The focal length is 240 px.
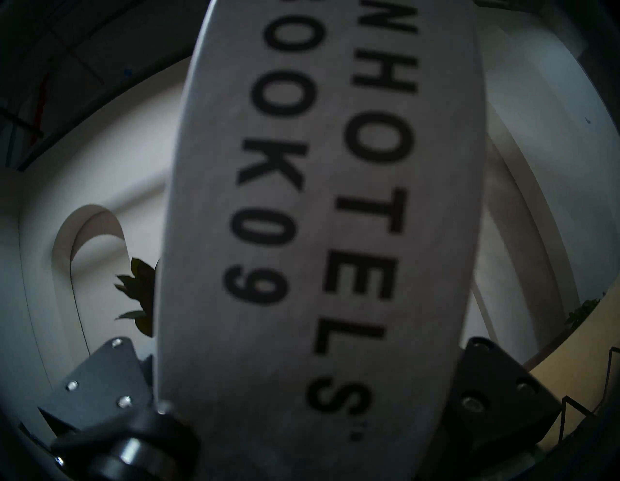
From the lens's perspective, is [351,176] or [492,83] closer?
[351,176]

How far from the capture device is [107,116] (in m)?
1.53

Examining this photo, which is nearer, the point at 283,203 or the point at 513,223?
the point at 283,203

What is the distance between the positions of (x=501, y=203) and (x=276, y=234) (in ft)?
6.31

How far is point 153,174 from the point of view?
4.647ft

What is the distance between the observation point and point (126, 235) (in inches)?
53.81

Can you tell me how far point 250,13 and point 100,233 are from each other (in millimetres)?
2156

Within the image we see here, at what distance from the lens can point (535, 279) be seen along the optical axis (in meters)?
1.32

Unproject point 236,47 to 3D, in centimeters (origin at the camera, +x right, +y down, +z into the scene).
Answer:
(-1.6, -4.5, 5.0)

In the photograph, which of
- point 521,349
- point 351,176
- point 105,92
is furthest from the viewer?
point 105,92

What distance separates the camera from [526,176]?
1293 millimetres

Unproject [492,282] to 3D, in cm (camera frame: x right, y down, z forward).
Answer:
(120.2, 27.6, 134.7)

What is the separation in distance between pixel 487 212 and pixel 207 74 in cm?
184.2

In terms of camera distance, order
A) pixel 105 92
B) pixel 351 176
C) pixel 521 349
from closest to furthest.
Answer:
pixel 351 176 < pixel 521 349 < pixel 105 92

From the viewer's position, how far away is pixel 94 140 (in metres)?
1.51

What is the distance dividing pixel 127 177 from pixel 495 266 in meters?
2.47

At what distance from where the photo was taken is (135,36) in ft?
5.18

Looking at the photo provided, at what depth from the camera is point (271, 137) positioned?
49 mm

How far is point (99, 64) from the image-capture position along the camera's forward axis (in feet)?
5.42

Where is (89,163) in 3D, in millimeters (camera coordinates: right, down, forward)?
(-1588, -555, 1479)

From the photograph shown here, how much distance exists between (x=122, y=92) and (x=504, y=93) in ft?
9.45

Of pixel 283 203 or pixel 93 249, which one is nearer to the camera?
pixel 283 203

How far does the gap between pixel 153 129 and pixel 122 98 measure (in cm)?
52.3
